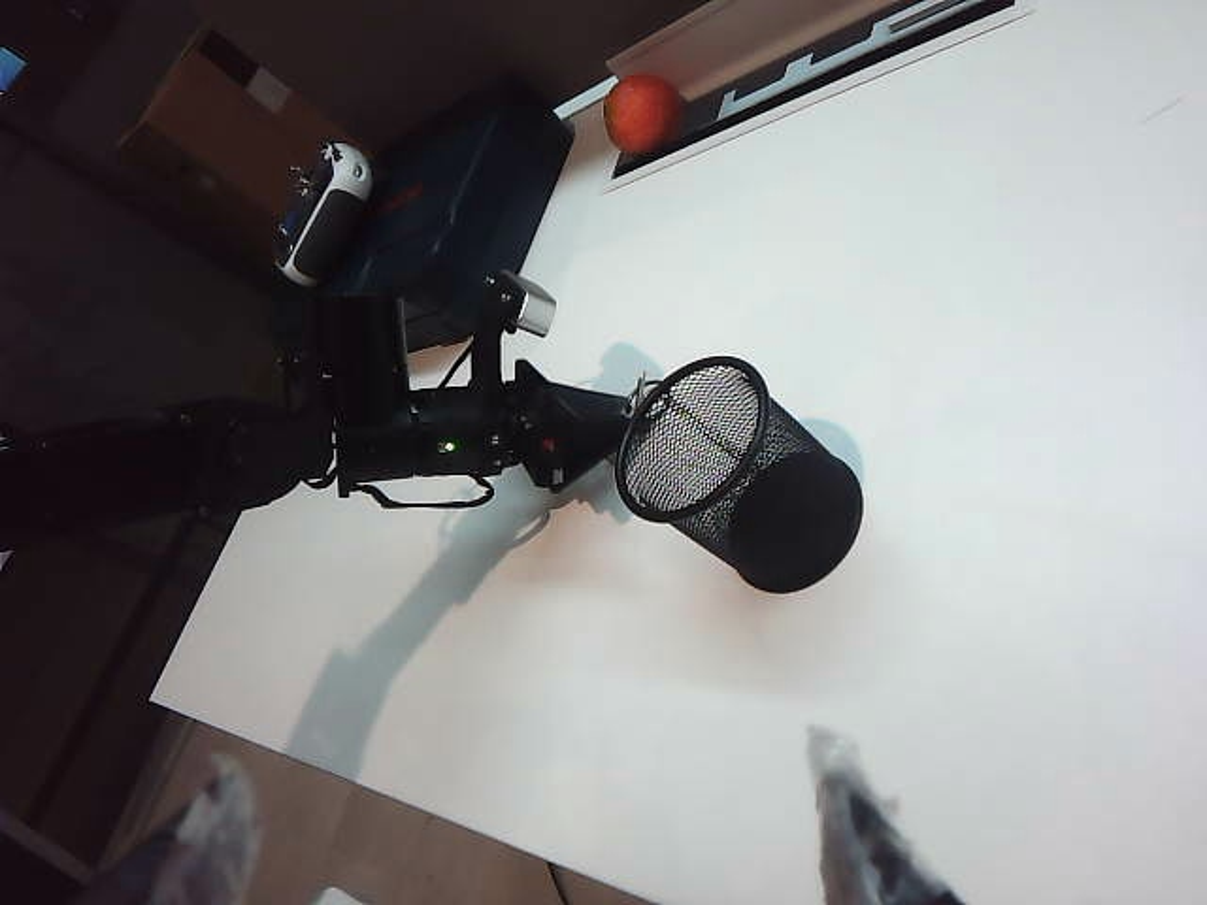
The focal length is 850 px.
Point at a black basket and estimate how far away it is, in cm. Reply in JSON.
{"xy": [713, 462], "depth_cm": 45.7}
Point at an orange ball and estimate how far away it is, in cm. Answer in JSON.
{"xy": [644, 104], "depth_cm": 76.3}
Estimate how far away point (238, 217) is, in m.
2.902
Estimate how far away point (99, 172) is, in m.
2.760
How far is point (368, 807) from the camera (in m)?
1.787
